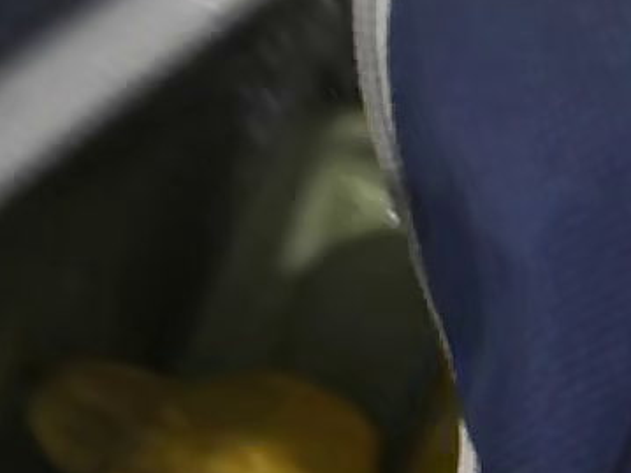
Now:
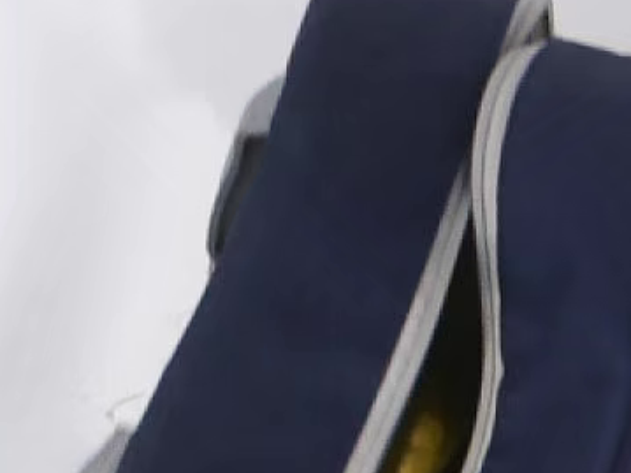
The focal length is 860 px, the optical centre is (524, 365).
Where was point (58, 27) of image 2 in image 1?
out of view
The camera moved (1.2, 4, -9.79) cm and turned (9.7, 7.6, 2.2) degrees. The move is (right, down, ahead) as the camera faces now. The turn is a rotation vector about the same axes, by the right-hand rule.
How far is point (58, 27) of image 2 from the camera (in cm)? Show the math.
Same point in image 1: out of view, so can't triangulate
Depth ≈ 47.7 cm
